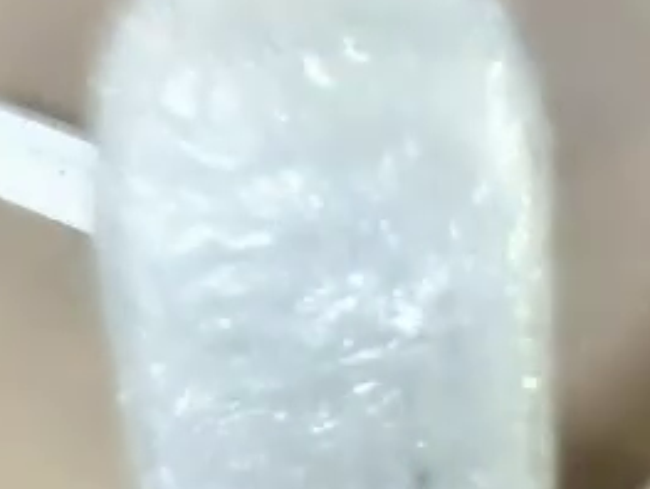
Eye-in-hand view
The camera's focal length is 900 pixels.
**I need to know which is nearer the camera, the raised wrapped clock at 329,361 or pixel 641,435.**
Should be the raised wrapped clock at 329,361.

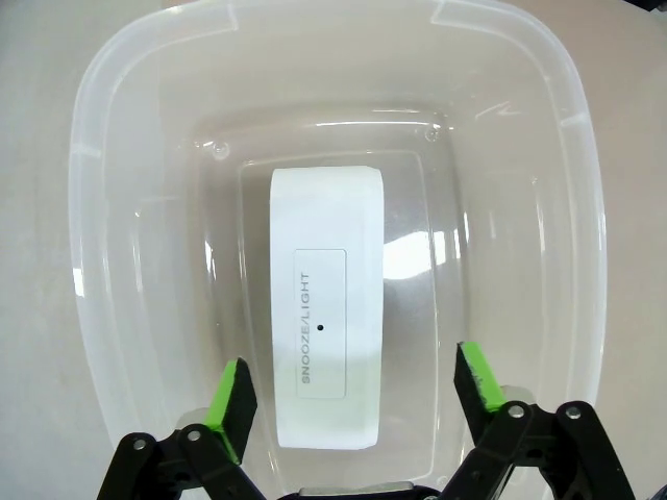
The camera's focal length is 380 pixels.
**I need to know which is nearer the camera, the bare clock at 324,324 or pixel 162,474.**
Should be pixel 162,474.

